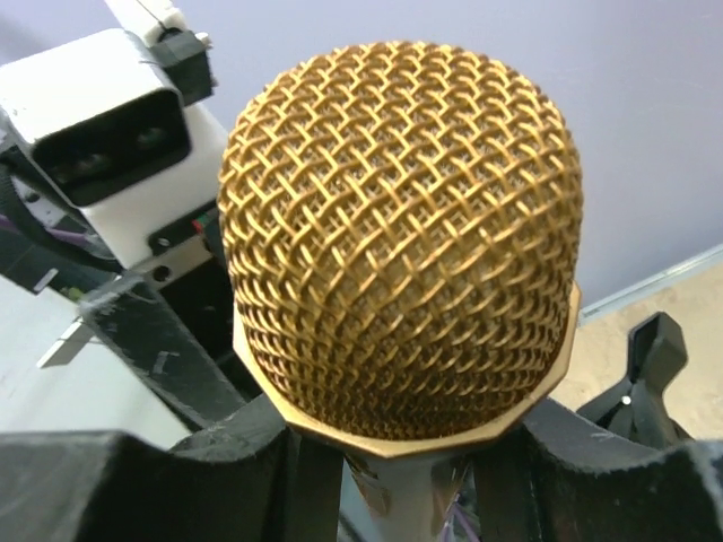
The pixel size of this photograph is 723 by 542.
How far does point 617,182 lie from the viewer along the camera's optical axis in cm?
59.8

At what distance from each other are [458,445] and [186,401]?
117 mm

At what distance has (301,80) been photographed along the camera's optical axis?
0.211 feet

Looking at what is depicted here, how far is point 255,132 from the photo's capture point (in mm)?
63

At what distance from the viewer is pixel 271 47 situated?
1.763 feet

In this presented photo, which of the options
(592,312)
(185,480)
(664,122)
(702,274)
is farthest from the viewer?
(592,312)

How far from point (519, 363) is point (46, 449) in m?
0.054

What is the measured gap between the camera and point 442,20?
1.647 feet

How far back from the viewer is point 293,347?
0.066 metres

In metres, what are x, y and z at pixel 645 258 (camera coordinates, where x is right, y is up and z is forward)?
(0.410, 0.019, 0.667)

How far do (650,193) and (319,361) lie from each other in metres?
0.668

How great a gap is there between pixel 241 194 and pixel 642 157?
0.640 m

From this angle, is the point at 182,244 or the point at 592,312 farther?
the point at 592,312

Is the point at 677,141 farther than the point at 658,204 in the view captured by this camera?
No

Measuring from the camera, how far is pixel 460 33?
1.665 ft

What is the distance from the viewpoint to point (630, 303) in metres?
0.638

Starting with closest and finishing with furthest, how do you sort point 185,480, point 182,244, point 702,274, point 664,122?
1. point 185,480
2. point 182,244
3. point 664,122
4. point 702,274

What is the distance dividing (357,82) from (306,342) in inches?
1.33

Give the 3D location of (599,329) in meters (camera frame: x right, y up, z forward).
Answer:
(0.328, -0.080, 0.644)

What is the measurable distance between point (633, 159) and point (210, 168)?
565 millimetres

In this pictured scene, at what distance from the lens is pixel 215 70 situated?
55.9 centimetres

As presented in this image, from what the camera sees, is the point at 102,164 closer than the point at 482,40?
Yes

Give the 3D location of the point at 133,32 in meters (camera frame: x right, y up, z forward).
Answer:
(-0.065, 0.069, 0.149)
